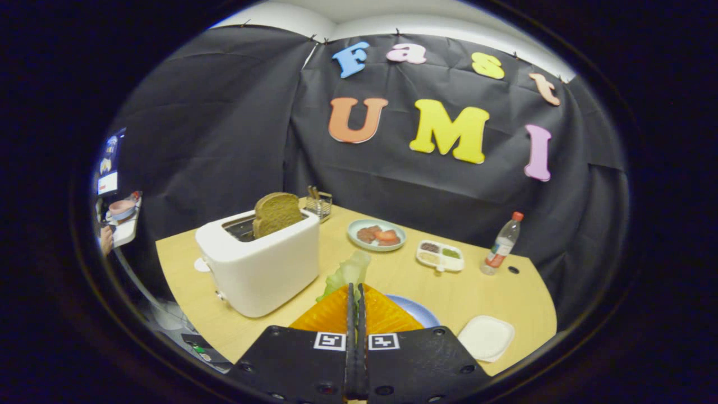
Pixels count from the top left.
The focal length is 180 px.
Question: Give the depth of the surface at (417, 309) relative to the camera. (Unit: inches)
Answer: 10.5

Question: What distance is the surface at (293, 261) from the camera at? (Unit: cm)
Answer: 25.6

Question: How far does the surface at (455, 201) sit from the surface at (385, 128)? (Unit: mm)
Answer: 522

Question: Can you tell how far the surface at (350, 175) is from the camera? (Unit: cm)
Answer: 91.1

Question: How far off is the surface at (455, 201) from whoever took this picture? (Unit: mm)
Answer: 748

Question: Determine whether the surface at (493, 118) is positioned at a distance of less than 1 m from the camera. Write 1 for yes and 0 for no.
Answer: 1

